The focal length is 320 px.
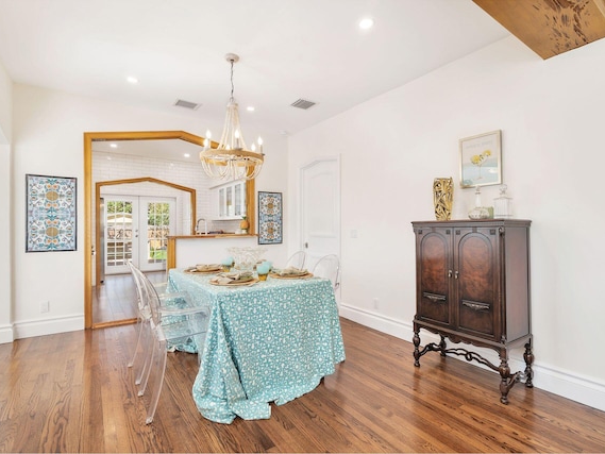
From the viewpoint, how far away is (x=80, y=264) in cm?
386

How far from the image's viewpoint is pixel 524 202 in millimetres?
2533

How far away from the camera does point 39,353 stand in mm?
3078

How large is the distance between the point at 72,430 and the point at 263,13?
2978 mm

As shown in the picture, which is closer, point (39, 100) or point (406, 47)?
point (406, 47)

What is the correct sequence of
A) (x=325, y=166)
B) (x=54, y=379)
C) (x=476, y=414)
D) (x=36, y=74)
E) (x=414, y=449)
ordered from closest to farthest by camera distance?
(x=414, y=449)
(x=476, y=414)
(x=54, y=379)
(x=36, y=74)
(x=325, y=166)

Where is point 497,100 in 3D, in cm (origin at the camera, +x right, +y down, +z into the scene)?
(164, -107, 271)

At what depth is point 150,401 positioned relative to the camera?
7.24 feet

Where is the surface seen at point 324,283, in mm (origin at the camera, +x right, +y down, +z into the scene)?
(175, 443, 2533)

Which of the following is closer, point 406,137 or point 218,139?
point 406,137

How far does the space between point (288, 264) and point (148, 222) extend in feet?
17.2

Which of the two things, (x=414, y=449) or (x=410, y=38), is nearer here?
(x=414, y=449)

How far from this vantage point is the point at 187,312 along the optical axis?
2353 mm

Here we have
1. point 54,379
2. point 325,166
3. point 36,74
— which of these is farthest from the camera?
point 325,166

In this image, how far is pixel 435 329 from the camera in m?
2.68

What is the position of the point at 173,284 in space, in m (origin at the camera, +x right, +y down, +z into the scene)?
(-1.27, 0.57, 3.19)

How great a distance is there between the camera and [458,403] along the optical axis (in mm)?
2194

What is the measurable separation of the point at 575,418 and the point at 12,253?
5185 mm

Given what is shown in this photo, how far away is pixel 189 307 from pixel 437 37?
118 inches

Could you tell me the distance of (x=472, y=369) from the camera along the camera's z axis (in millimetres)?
2733

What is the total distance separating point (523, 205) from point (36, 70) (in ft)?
15.4

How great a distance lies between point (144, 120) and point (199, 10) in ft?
7.62

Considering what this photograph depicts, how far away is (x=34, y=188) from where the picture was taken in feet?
11.8
